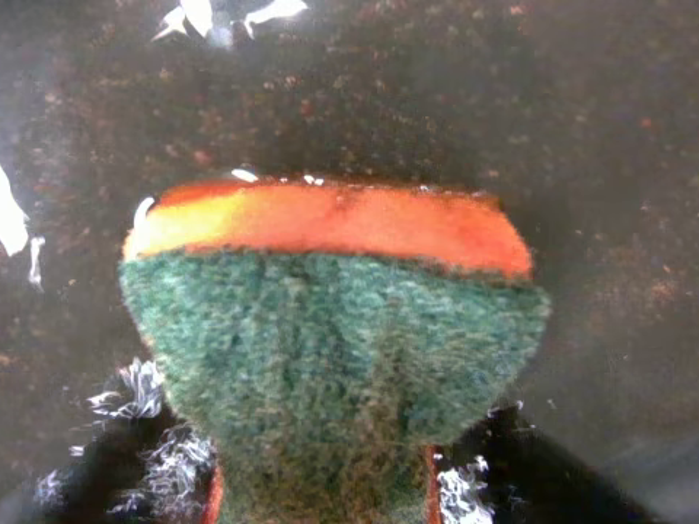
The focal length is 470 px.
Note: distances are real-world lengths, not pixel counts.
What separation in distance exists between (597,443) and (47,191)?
0.393ft

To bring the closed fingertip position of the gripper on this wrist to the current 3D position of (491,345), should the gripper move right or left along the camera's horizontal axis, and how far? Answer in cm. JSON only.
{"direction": "right", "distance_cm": 2.8}

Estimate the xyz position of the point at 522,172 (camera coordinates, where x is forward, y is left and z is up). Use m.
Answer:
(0.086, -0.031, 0.016)

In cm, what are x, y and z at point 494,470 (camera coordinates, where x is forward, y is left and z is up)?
(8.8, -2.7, -3.8)

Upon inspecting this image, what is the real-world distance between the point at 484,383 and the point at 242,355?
0.04 metres

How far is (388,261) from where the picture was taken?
0.229 feet

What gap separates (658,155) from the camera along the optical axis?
87 millimetres

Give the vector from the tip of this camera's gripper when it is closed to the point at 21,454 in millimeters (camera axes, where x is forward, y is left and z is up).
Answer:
(1, 64, -7)

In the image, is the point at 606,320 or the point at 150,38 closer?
the point at 150,38

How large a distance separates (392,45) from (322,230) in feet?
0.11

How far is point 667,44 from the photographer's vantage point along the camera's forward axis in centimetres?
8.1

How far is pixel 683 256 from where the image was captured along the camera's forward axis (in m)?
0.09

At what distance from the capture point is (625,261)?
93 millimetres

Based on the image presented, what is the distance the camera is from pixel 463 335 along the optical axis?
0.07 metres

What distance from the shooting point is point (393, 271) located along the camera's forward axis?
0.07 meters

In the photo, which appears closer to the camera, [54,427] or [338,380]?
[338,380]

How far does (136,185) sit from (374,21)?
0.159ft

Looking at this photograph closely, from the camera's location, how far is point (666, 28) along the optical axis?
8.0cm

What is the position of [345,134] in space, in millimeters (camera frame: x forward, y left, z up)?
(81, 1, 22)

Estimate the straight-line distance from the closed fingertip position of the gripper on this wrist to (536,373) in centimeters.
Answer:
4.5

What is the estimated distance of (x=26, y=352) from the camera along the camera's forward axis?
0.291 ft

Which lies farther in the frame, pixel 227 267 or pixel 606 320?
pixel 606 320

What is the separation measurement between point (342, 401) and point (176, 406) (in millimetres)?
27
